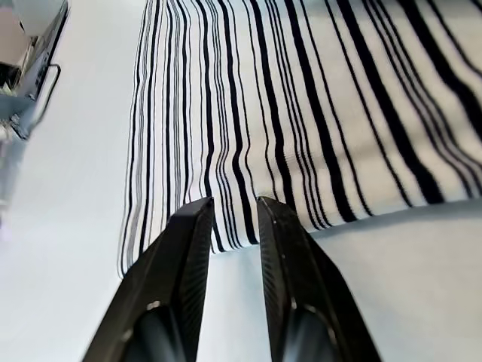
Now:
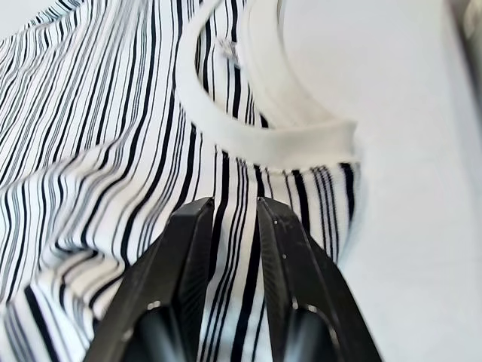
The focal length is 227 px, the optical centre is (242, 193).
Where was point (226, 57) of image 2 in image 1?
out of view
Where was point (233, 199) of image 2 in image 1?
moved
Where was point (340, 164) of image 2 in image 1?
out of view
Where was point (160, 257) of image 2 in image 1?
on the gripper
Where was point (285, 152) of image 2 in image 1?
out of view
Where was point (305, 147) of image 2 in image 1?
out of view
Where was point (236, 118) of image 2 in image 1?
out of view
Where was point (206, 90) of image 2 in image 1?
out of view
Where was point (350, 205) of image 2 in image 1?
moved
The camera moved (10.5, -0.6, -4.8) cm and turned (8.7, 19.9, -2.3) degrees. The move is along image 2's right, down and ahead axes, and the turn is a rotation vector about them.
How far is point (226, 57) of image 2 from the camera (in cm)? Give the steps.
In image 1: out of view, so can't triangulate
Estimated depth ≈ 15.3 cm
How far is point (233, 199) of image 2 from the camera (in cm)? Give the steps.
In image 1: it moved, so can't triangulate
Estimated depth ≈ 11.2 cm
